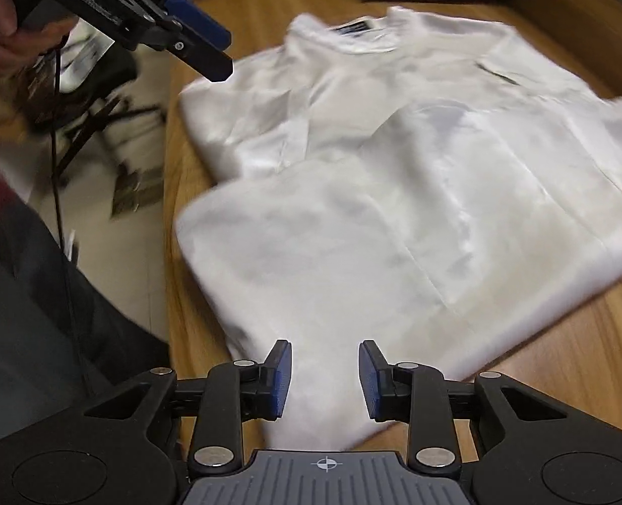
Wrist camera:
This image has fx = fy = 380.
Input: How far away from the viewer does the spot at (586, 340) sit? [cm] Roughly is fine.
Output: About 22 cm.
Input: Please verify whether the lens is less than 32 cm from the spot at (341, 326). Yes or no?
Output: Yes.
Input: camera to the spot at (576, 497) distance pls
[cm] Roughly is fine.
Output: About 4 cm.
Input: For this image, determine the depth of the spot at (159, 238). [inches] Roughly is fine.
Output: About 50 in.
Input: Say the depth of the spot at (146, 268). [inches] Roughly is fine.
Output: About 47 in.
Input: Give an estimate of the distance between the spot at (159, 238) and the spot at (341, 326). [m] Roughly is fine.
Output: About 1.17 m.
